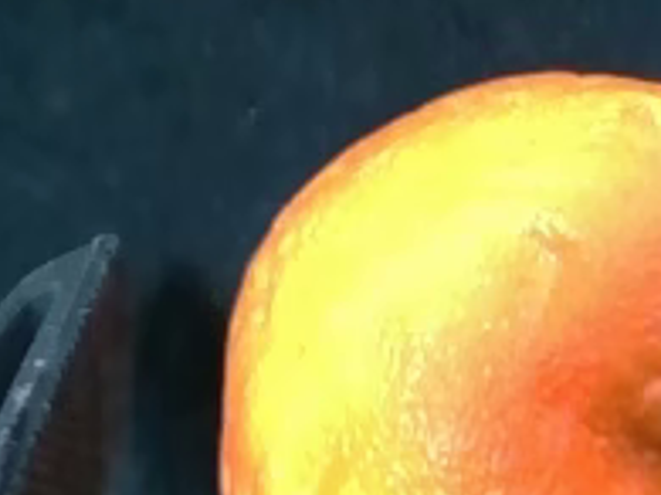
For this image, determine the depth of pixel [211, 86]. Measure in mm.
145 millimeters.

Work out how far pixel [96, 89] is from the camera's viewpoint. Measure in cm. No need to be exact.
14 centimeters.

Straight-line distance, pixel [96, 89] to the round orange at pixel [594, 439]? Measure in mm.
89 millimeters.

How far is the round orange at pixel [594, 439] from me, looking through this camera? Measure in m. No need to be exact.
0.08 meters.

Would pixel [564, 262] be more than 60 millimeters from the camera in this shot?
Yes.

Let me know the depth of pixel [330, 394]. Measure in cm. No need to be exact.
8 centimeters.

